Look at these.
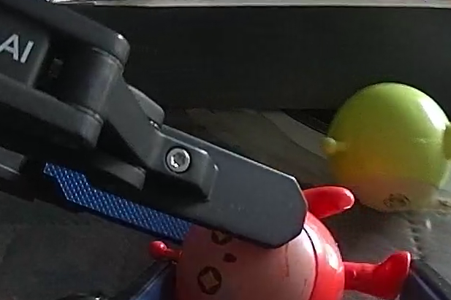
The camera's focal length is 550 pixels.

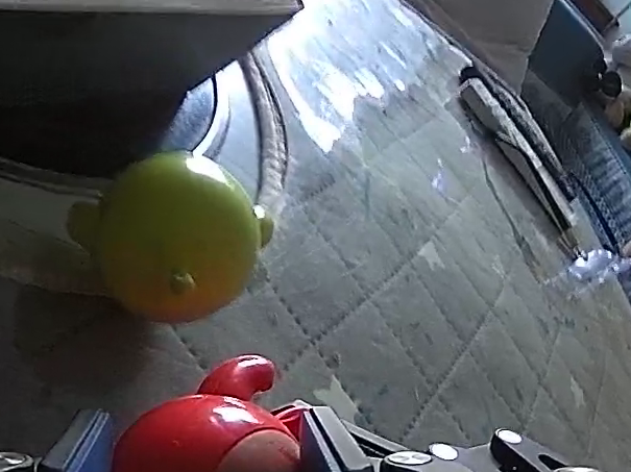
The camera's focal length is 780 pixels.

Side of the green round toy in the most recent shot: left.
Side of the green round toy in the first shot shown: right.
